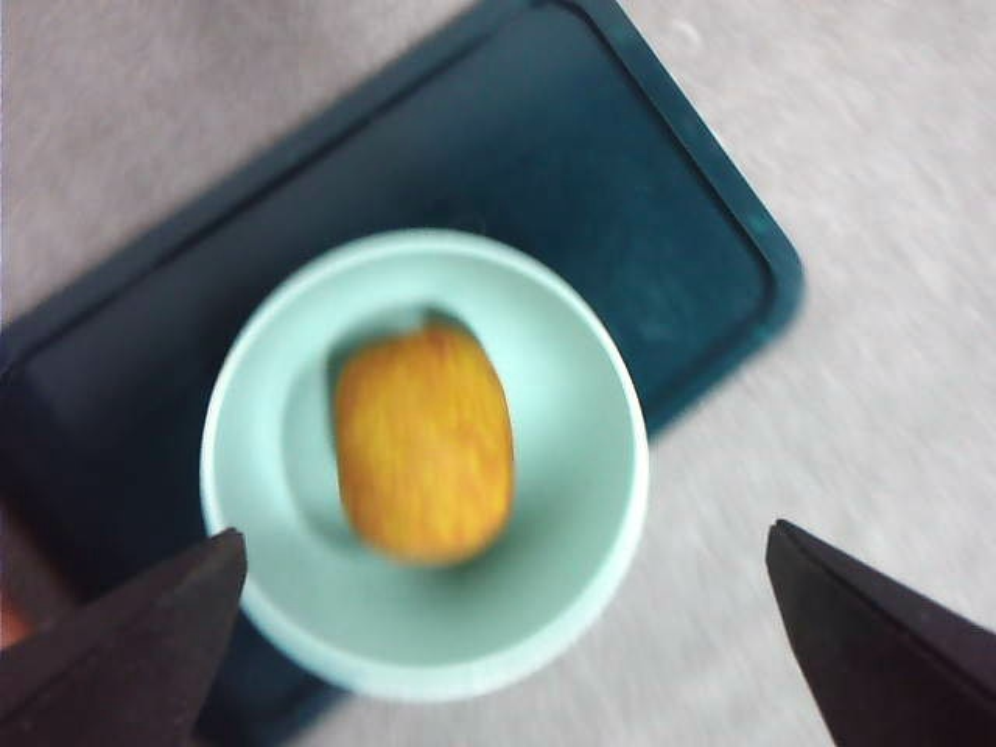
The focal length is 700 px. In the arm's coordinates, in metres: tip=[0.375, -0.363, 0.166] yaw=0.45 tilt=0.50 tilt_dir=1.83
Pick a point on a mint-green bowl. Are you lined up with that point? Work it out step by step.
Mint-green bowl: pixel (610, 515)
Spot straight below the gripper: (483, 511)
Offset right in the picture ≈ 0.038 m
Offset up in the picture ≈ -0.002 m
Picture right, in the arm's axes = (cos(yaw), sin(yaw)) = (cos(0.45), sin(0.45)) = (0.900, 0.435)
Picture up, in the arm's axes = (-sin(yaw), cos(yaw)) = (-0.435, 0.900)
Move = offset right × picture right + offset up × picture up = 0.038 × (0.900, 0.435) + (-0.002) × (-0.435, 0.900) = (0.035, 0.015) m
Goal = tip + move = (0.375, -0.363) + (0.035, 0.015) = (0.410, -0.348) m
Length of the move = √(0.035² + 0.015²) = 0.038 m
Lined up (within 0.02 m)? 0.038 ≥ 0.02, so no
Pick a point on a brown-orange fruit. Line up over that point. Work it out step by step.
Brown-orange fruit: pixel (424, 441)
Spot straight below the gripper: (483, 511)
Offset right in the picture ≈ -0.018 m
Offset up in the picture ≈ 0.021 m
Picture right, in the arm's axes = (cos(yaw), sin(yaw)) = (cos(0.45), sin(0.45)) = (0.900, 0.435)
Picture up, in the arm's axes = (-sin(yaw), cos(yaw)) = (-0.435, 0.900)
Move = offset right × picture right + offset up × picture up = -0.018 × (0.900, 0.435) + 0.021 × (-0.435, 0.900) = (-0.025, 0.011) m
Goal = tip + move = (0.375, -0.363) + (-0.025, 0.011) = (0.350, -0.352) m
Length of the move = √((-0.025)² + 0.011²) = 0.027 m
Lined up before moving (within 0.02 m)? 0.027 ≥ 0.02, so no
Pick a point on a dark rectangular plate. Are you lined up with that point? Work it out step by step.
Dark rectangular plate: pixel (623, 204)
Spot straight below the gripper: (483, 511)
Offset right in the picture ≈ 0.055 m
Offset up in the picture ≈ 0.111 m
Picture right, in the arm's axes = (cos(yaw), sin(yaw)) = (cos(0.45), sin(0.45)) = (0.900, 0.435)
Picture up, in the arm's axes = (-sin(yaw), cos(yaw)) = (-0.435, 0.900)
Move = offset right × picture right + offset up × picture up = 0.055 × (0.900, 0.435) + 0.111 × (-0.435, 0.900) = (0.001, 0.124) m
Goal = tip + move = (0.375, -0.363) + (0.001, 0.124) = (0.376, -0.239) m
Length of the move = √(0.001² + 0.124²) = 0.124 m
Lined up (within 0.02 m)? 0.124 ≥ 0.02, so no
